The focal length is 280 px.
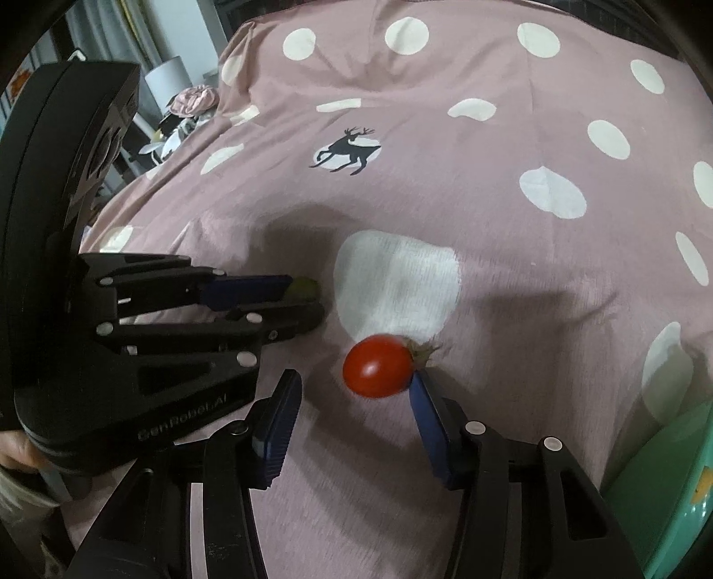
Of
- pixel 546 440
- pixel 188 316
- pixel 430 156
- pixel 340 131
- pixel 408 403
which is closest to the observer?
pixel 546 440

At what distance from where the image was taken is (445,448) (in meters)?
0.069

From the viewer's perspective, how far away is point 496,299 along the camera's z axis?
4.54 inches

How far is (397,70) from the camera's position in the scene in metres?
0.297

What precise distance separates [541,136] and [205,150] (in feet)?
1.528

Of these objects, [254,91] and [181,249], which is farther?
[254,91]

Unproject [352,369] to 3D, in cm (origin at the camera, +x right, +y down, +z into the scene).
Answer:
(-0.1, 2.7, 11.3)

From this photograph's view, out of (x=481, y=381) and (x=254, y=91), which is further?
(x=254, y=91)

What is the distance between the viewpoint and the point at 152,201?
0.291m

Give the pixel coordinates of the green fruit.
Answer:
(305, 287)

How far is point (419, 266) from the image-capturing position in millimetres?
127

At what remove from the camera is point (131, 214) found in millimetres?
286

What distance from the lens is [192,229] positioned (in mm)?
180

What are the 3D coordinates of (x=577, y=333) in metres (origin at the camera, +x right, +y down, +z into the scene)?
(0.100, 0.013, 0.092)

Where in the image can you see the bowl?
[668,490]

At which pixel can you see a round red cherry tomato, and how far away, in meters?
(378,366), 0.109 meters

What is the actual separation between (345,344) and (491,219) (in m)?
0.132

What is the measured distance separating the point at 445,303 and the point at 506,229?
8.9 cm

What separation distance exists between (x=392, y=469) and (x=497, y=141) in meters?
0.299

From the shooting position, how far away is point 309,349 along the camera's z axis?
0.466 ft
